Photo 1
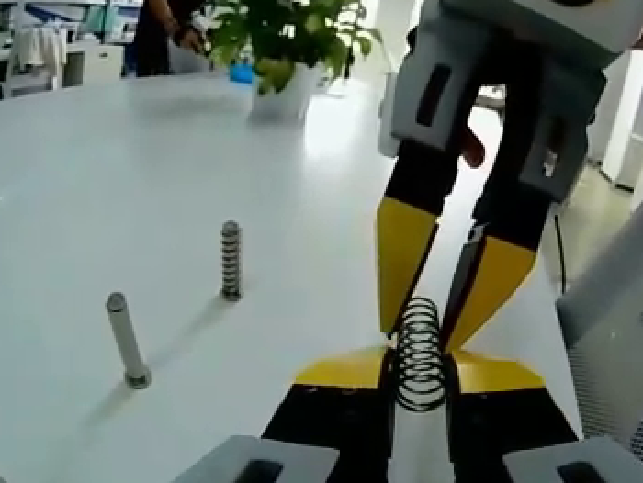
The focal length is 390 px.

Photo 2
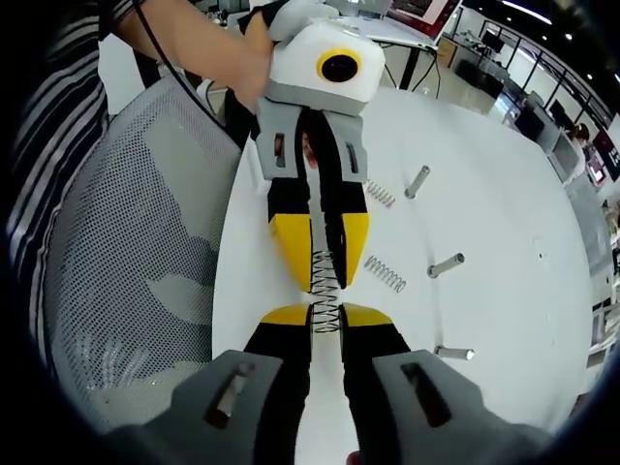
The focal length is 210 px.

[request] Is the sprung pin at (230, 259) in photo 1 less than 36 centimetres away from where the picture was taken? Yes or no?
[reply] yes
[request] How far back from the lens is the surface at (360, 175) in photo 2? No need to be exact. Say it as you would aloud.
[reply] fourteen centimetres
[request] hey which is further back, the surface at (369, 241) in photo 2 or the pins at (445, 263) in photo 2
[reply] the surface at (369, 241) in photo 2
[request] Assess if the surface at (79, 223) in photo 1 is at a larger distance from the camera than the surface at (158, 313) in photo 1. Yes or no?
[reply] yes
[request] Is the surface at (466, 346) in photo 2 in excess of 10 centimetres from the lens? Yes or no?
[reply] yes
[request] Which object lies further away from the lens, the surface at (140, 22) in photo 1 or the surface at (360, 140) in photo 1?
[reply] the surface at (140, 22) in photo 1
